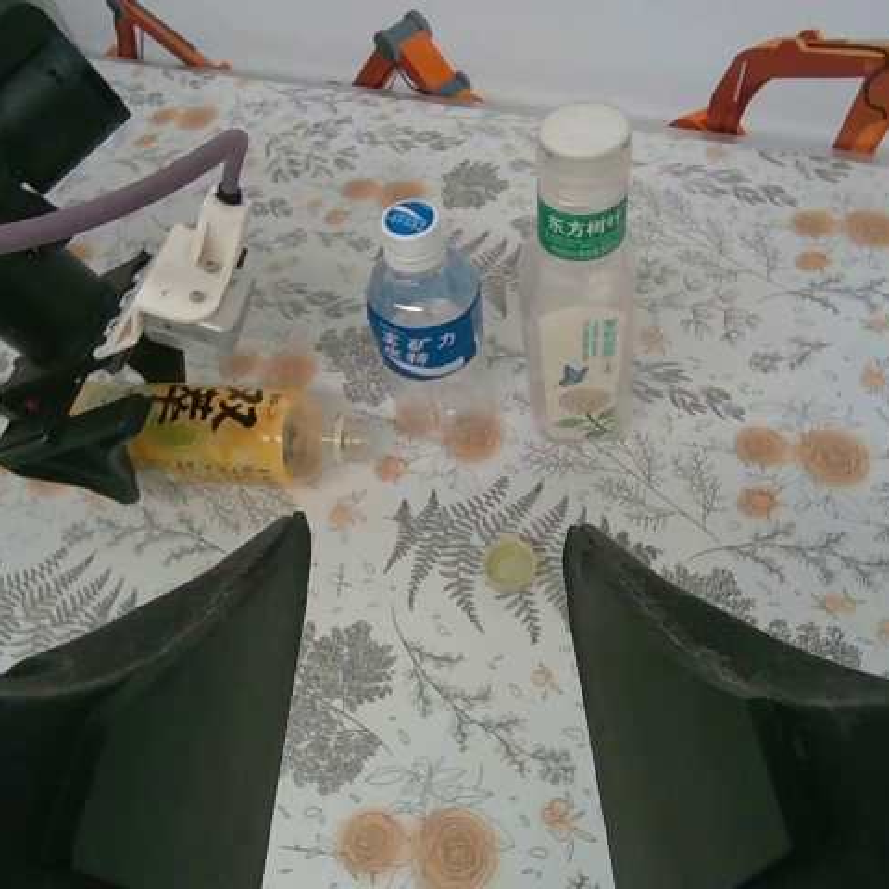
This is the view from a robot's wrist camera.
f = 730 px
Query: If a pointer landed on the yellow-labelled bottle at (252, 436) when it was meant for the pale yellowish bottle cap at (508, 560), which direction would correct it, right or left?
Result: right
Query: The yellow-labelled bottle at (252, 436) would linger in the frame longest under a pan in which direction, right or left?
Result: left
